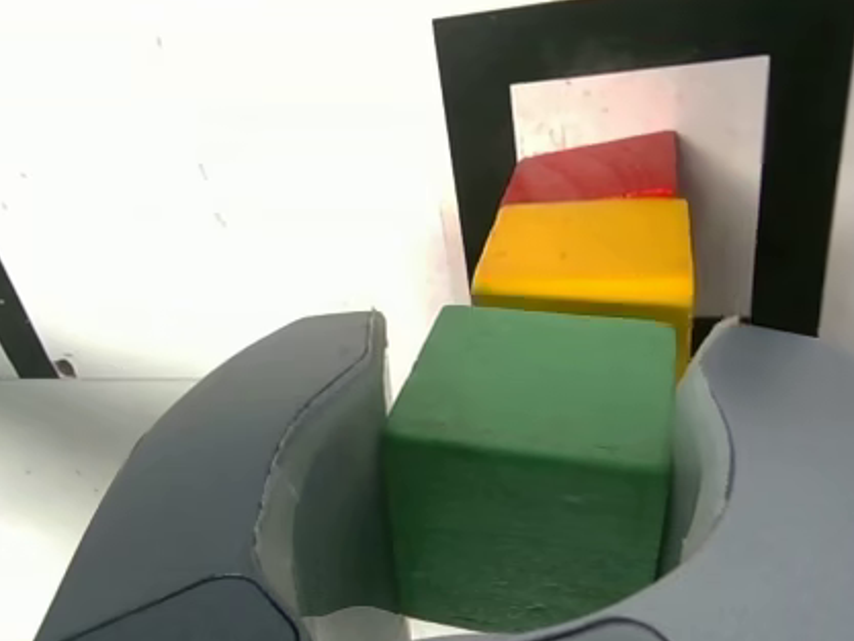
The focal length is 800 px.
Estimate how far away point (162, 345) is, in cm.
29.0
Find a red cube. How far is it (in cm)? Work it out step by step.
Pixel: (599, 168)
Endpoints: (515, 171), (679, 164)
Span in pixels = √((679 - 515)² + (171 - 164)²) = 164 px
Actual span ≈ 4.0 cm
Distance from the camera = focal length × actual span / span in pixels = 800 × 4.0 / 164 = 19.5 cm
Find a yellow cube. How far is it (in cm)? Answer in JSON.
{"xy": [588, 254], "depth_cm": 15.8}
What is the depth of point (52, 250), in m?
0.278
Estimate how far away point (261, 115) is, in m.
0.229
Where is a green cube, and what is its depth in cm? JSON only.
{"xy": [533, 459], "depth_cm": 10.3}
